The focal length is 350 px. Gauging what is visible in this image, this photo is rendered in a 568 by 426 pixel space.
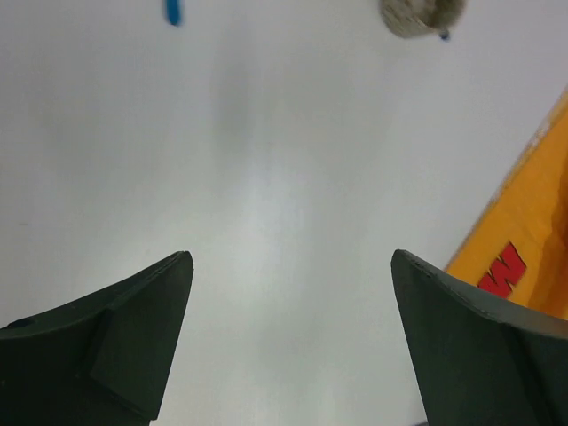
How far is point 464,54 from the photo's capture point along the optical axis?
14.66 inches

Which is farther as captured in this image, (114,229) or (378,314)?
(378,314)

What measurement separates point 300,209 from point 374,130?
0.109 meters

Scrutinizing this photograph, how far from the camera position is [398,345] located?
429 mm

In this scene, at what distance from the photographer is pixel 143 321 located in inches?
4.00

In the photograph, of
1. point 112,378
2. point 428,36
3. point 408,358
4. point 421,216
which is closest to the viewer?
point 112,378

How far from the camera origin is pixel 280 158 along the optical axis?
1.014 feet

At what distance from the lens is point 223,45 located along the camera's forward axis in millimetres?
269

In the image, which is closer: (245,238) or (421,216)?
(245,238)

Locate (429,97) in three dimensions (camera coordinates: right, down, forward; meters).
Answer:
(0.148, -0.123, 0.363)

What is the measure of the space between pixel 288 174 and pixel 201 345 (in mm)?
177

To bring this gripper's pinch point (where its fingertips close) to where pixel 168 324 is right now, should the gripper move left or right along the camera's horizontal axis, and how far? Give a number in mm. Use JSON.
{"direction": "left", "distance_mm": 43}

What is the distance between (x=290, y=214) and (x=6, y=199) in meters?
0.215

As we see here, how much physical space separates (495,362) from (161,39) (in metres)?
0.275

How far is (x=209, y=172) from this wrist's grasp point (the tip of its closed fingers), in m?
0.161

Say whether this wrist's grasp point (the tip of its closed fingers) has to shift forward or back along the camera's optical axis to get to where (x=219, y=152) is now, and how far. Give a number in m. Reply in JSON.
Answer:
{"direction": "forward", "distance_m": 0.136}

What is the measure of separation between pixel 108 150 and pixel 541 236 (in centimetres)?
57.3

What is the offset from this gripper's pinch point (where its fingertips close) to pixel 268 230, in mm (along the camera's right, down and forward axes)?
(-19, -4, 170)

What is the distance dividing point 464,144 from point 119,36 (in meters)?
0.363

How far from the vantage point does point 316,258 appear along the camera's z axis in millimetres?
348

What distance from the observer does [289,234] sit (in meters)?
0.330

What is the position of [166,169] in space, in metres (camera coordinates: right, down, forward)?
(-0.096, -0.034, 0.272)

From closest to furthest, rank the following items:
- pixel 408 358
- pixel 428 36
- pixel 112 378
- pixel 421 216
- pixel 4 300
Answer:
pixel 112 378 → pixel 4 300 → pixel 428 36 → pixel 421 216 → pixel 408 358

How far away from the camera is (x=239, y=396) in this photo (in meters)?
0.347

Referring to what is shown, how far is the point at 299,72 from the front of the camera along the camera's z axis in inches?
11.79

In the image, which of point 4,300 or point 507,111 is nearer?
point 4,300

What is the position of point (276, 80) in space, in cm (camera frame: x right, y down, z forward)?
(-1.0, -11.3, 29.3)
